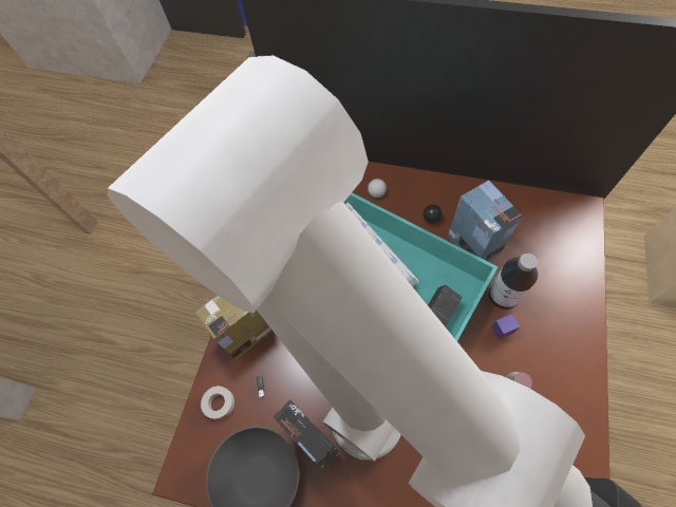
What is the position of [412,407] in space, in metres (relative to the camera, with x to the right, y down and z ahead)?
(0.048, 0.098, 0.291)

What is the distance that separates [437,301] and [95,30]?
218.1cm

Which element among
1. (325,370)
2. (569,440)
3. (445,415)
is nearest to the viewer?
(445,415)

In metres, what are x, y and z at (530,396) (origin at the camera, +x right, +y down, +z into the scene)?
(0.146, 0.109, 0.346)

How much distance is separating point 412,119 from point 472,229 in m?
0.275

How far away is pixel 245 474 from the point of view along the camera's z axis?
814 mm

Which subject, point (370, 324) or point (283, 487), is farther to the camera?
point (283, 487)

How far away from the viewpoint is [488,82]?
850 millimetres

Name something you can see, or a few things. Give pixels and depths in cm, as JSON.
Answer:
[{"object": "bottle", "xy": [513, 281], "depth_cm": 82.9}, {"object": "box", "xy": [232, 325], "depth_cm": 79.4}, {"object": "ball", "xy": [432, 213], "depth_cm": 99.6}, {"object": "block", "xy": [505, 326], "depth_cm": 87.3}]

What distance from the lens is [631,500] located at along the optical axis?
1.337ft

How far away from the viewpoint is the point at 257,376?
0.896 meters

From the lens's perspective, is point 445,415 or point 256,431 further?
point 256,431

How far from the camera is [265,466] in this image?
818mm

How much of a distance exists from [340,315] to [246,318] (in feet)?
1.904

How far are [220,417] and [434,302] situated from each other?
0.462m

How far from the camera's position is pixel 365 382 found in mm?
285

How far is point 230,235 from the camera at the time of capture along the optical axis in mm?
209

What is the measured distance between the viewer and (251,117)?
0.222 metres
